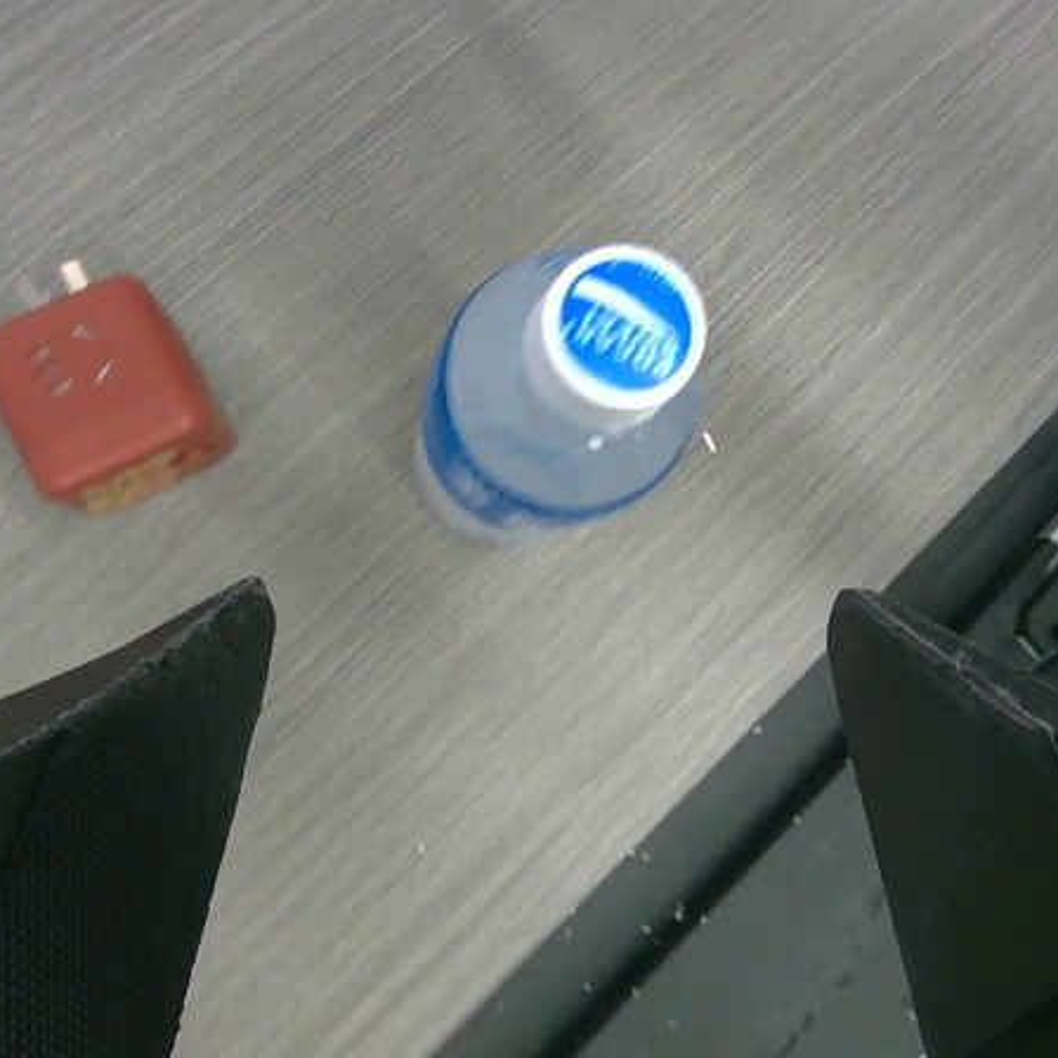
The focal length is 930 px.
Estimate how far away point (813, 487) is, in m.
0.388
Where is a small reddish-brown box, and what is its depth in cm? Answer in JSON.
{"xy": [95, 390], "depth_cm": 28.5}
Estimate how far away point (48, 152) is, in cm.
34.4
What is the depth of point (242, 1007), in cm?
32.7
